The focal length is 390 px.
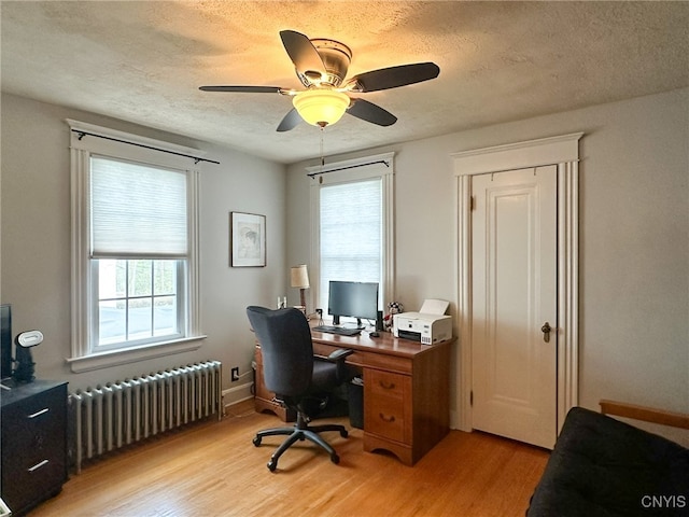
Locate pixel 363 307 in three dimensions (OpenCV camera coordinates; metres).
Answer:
(0.17, 0.43, 3.41)

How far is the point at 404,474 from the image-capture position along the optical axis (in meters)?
2.55

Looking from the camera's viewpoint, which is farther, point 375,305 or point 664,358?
point 375,305

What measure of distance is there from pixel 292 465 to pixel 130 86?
2.65m

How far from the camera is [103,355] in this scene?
283 cm

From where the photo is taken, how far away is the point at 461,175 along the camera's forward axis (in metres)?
3.18

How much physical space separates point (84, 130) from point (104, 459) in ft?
7.62

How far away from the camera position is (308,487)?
7.84 feet

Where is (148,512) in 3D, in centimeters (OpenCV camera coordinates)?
(-109, 141, 215)

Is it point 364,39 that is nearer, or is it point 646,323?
point 364,39

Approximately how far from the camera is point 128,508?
2.18 m

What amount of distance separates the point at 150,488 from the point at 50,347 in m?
1.16

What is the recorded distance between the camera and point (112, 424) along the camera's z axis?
275 cm

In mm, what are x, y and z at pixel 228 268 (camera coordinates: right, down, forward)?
(-1126, 99, 3756)

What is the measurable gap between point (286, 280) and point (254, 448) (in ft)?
6.27

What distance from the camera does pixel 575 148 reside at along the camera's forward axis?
2.69m

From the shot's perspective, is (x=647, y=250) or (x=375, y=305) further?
(x=375, y=305)

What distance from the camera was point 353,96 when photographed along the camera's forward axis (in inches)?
99.8

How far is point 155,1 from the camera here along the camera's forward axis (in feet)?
5.05

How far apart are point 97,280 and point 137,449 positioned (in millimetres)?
1288

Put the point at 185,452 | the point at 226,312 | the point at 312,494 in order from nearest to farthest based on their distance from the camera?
the point at 312,494 < the point at 185,452 < the point at 226,312

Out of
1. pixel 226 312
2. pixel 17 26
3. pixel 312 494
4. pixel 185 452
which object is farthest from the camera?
pixel 226 312

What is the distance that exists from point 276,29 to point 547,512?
221 cm
